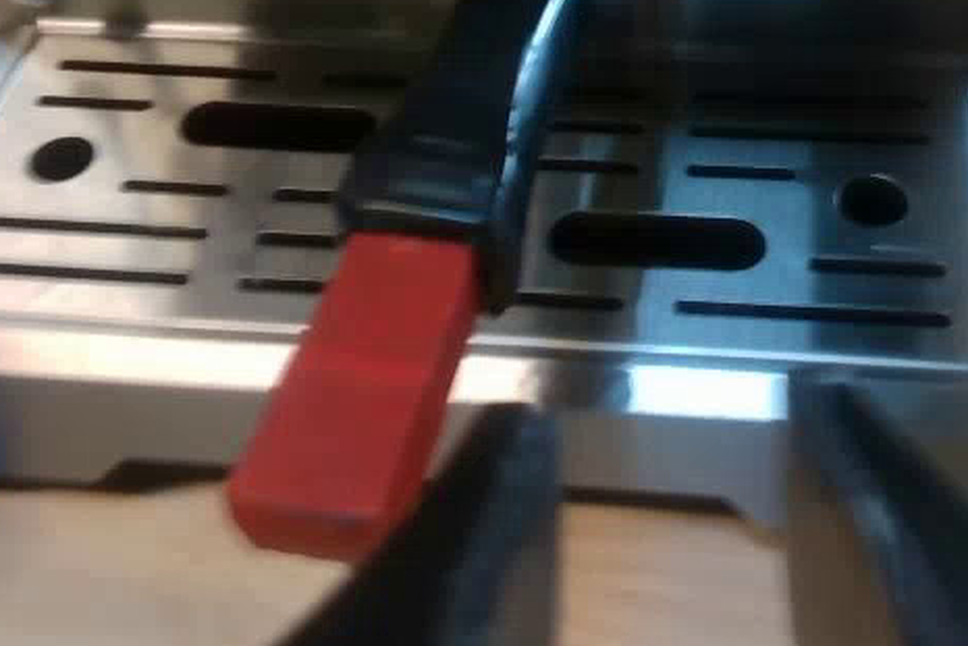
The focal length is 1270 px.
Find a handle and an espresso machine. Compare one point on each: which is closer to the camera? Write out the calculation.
Handle: at (327, 476), depth ≈ 16.3 cm
Espresso machine: at (688, 55), depth ≈ 37.6 cm
Comparison: 16.3 < 37.6
Closer to the camera: handle
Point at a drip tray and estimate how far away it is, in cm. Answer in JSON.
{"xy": [730, 241], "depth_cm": 33.2}
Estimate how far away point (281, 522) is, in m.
0.16
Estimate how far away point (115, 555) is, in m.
0.33
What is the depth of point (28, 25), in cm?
39.4
